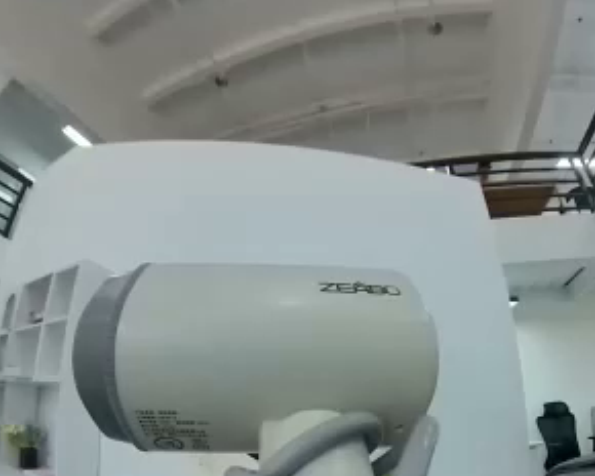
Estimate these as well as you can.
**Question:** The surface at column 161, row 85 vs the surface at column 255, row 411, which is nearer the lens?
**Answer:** surface at column 255, row 411

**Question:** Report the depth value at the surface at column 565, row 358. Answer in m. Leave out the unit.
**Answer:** 2.94

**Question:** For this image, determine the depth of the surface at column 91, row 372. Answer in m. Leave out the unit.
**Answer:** 0.09

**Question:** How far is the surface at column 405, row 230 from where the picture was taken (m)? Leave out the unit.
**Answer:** 1.23

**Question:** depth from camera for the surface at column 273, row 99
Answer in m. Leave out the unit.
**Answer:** 5.37

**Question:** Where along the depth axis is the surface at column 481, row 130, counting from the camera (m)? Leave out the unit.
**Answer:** 5.23

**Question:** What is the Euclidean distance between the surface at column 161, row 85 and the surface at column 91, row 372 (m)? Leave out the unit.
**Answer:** 6.06

